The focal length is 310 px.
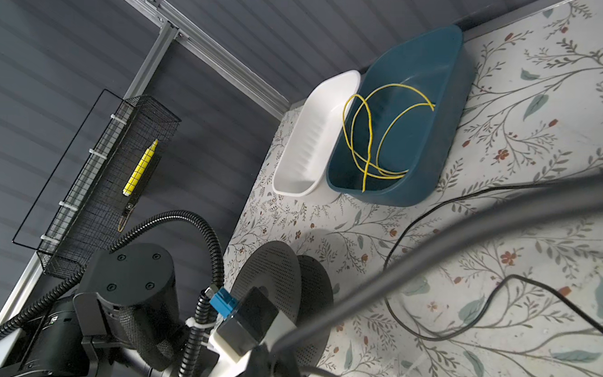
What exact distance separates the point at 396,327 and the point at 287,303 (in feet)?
0.459

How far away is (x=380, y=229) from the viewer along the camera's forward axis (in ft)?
1.472

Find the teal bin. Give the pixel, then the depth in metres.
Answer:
(446,132), 0.398 metres

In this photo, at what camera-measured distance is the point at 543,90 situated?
364 millimetres

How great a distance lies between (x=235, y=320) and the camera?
0.193m

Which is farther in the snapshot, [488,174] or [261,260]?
[261,260]

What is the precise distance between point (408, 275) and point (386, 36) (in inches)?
23.97

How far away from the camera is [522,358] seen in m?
0.274

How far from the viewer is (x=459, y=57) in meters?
0.397

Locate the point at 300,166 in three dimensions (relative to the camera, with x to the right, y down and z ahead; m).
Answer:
(-0.006, -0.044, 0.657)

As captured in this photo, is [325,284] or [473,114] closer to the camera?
[473,114]

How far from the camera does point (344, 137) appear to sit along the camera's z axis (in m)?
0.509

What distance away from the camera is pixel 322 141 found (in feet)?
2.189

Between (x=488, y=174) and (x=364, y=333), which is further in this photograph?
(x=364, y=333)

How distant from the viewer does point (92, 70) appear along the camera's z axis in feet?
2.193

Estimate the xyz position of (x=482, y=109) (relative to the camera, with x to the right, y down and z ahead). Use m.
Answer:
(0.228, -0.094, 0.413)

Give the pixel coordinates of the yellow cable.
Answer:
(367, 167)

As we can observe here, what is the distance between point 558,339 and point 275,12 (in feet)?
2.127

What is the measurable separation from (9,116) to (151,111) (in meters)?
0.282
